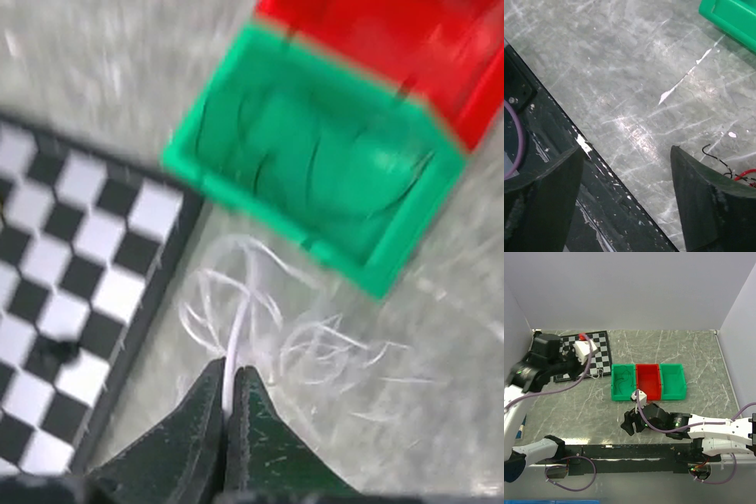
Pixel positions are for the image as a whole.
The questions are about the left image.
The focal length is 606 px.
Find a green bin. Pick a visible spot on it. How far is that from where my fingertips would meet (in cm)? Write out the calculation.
Where the fingertips would meet: pixel (236, 377), depth ≈ 14.9 cm
Green bin: pixel (308, 164), depth ≈ 47.8 cm
Ahead = object depth - fingertip depth = 47.8 - 14.9 = 32.9 cm
Right of the fingertips ≈ 4.5 cm
Down from the fingertips ≈ -13.0 cm
Total distance = √(ahead² + right² + down²) = √(32.9² + 4.5² + (-13.0)²) = 35.7 cm
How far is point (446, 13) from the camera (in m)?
0.47
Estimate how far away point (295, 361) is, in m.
0.47
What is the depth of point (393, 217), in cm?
46.1
